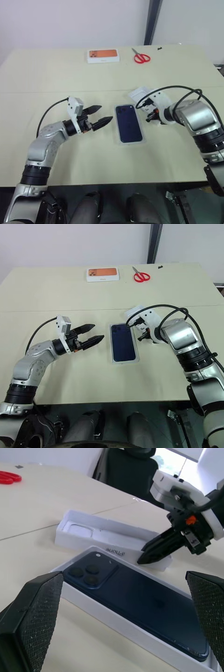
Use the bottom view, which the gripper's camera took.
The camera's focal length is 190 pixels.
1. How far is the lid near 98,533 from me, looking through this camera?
Approximately 0.334 m.
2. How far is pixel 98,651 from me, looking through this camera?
Approximately 0.149 m.
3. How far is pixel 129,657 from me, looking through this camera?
Approximately 0.153 m.
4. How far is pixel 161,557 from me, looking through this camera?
Approximately 0.271 m.
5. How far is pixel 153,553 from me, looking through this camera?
Approximately 0.270 m.
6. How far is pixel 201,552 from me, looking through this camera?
Approximately 0.251 m.
